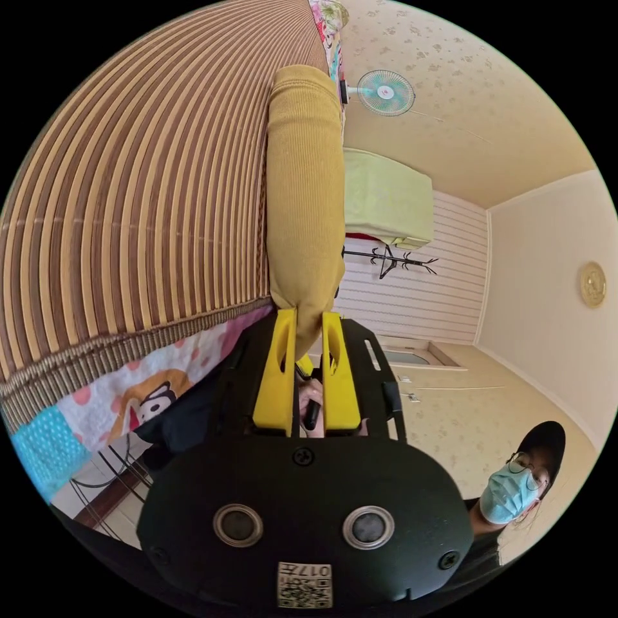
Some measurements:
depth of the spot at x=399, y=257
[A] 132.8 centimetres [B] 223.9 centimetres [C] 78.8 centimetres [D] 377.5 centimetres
[B] 223.9 centimetres
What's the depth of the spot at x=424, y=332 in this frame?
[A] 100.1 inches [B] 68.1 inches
[A] 100.1 inches
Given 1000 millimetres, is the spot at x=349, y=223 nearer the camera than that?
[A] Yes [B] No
[B] No
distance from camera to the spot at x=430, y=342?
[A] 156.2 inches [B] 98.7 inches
[B] 98.7 inches
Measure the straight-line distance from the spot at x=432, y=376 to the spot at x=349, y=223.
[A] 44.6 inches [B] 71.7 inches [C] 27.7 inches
[B] 71.7 inches
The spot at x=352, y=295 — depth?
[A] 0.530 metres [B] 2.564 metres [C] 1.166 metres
[B] 2.564 metres
